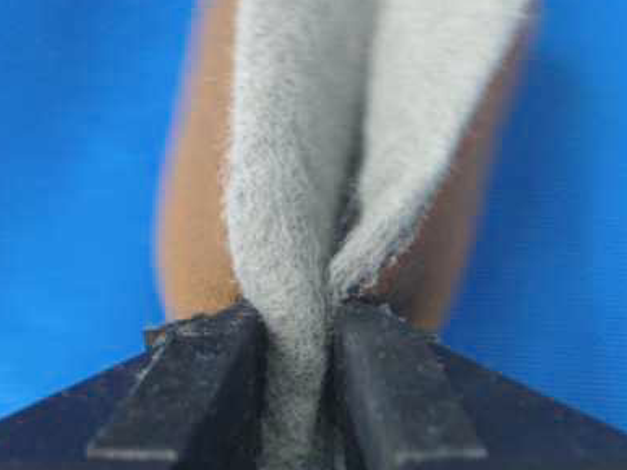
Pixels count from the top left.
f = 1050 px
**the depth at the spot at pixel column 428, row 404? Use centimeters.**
Looks like 9.6 centimeters.

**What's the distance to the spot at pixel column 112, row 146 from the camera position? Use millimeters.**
Roughly 194 millimeters from the viewpoint.

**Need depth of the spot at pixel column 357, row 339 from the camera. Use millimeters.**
The depth is 123 millimeters.

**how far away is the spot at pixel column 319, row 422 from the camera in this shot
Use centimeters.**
Looks like 15.6 centimeters.

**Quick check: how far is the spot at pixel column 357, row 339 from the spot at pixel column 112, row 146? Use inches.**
I'd say 3.4 inches.

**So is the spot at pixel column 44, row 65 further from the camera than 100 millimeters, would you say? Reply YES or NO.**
YES

